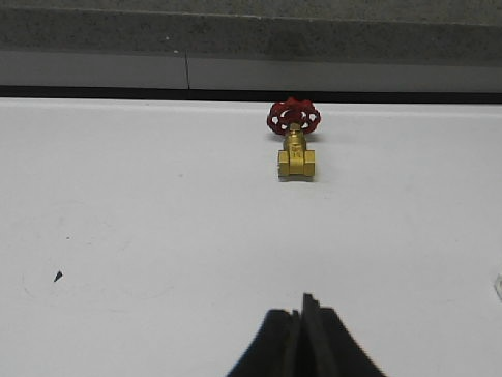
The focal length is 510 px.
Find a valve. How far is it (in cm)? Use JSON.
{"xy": [294, 118], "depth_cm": 49.0}
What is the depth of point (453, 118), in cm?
55.3
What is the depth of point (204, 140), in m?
0.505
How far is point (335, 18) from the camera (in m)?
0.484
